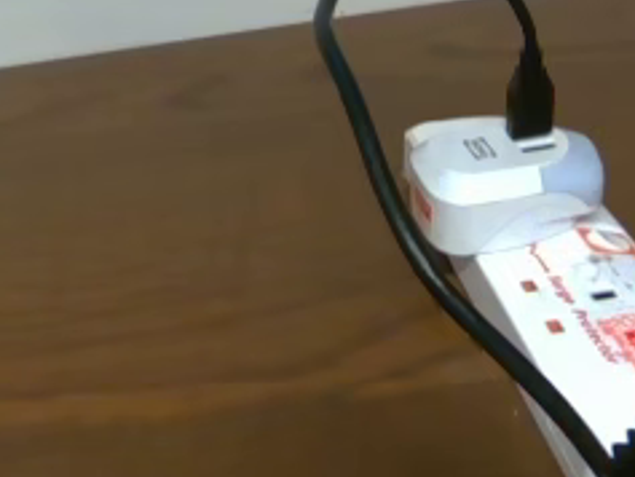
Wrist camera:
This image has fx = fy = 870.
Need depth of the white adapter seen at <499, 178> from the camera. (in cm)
34.1 centimetres

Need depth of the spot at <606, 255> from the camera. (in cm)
34.5 centimetres

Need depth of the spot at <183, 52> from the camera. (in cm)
57.8 centimetres

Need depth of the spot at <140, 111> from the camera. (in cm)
51.2 centimetres

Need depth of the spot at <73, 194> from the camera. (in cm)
44.2 centimetres

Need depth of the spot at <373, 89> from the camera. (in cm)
50.9 centimetres

